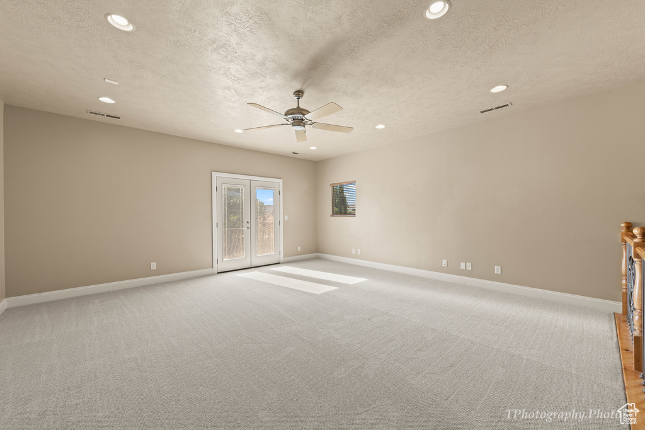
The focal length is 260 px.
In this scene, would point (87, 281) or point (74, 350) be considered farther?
point (87, 281)

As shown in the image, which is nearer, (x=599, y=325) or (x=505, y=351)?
(x=505, y=351)

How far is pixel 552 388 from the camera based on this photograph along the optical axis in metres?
1.88

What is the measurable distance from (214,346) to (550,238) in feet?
15.1

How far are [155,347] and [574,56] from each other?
197 inches

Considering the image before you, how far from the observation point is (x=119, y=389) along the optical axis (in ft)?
6.28

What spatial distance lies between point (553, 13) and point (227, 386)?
149 inches

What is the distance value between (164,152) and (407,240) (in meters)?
5.16

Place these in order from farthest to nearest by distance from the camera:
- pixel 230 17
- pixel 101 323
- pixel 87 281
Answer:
pixel 87 281 > pixel 101 323 > pixel 230 17

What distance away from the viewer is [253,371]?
2.12 meters

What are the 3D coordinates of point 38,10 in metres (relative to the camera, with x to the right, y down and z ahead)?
(-2.13, -1.54, 1.98)

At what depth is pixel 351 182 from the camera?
22.1ft

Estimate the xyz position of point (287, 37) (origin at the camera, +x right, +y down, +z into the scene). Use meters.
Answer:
(-0.31, -1.55, 2.30)

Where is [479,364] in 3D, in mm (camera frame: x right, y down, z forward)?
(1304, 1244, 2195)

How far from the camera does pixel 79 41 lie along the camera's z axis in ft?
7.68

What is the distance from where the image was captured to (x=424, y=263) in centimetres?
528

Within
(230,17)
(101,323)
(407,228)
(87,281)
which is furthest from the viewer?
(407,228)

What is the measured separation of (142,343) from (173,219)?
3.04m

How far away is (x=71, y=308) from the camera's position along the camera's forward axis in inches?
142

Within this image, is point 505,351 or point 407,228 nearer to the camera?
point 505,351

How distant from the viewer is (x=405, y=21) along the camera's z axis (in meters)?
2.12

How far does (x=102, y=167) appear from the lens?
14.5 feet

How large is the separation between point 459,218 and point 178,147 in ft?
18.2
